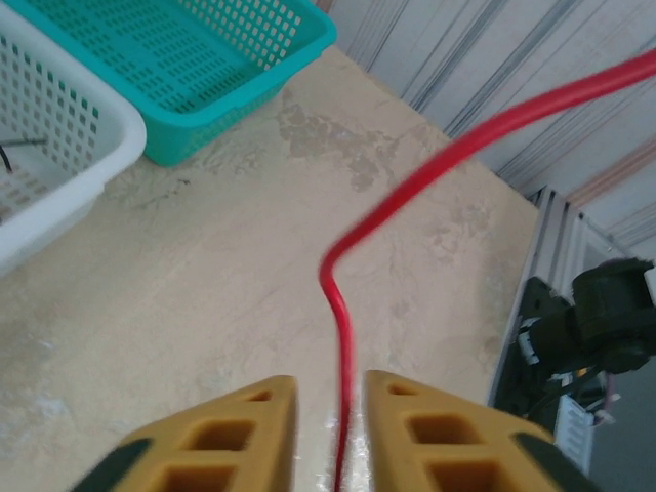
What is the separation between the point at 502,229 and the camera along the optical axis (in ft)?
1.820

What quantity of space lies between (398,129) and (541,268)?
0.910 ft

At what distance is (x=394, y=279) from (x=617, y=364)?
0.217m

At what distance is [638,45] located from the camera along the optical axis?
495 millimetres

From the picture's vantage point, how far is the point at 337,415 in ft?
1.111

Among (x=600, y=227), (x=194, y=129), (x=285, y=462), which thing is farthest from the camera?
(x=600, y=227)

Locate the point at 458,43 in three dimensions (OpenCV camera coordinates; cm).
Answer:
(20.1, -29.8, 59.1)

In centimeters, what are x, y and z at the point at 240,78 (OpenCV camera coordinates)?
(-10.3, -20.3, 49.0)

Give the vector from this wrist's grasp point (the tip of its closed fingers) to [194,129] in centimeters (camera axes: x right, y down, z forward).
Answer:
(-9.9, -12.0, 20.6)

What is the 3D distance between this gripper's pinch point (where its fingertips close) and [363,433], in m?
0.280

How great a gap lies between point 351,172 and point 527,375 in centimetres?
30.3

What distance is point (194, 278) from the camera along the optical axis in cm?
34.9

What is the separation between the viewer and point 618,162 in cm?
58.4

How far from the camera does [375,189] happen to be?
49.5 cm

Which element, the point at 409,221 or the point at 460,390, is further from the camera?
the point at 409,221

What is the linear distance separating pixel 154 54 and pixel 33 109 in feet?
0.615

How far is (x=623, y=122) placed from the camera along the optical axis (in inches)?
21.67

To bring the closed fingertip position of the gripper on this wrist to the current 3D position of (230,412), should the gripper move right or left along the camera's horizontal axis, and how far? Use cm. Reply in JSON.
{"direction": "left", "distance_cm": 1.8}

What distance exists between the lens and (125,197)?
1.182ft

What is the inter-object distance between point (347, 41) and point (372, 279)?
454 millimetres

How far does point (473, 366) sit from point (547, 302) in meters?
0.159

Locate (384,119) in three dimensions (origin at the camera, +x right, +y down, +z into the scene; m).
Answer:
(0.087, -0.178, 0.572)

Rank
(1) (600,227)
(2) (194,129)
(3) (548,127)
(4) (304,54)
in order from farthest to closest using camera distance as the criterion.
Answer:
1. (1) (600,227)
2. (3) (548,127)
3. (4) (304,54)
4. (2) (194,129)

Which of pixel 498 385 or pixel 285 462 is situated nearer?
pixel 285 462

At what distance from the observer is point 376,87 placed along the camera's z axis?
1.987 ft

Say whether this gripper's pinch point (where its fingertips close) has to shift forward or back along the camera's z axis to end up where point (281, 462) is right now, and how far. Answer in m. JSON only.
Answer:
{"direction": "back", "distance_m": 0.029}
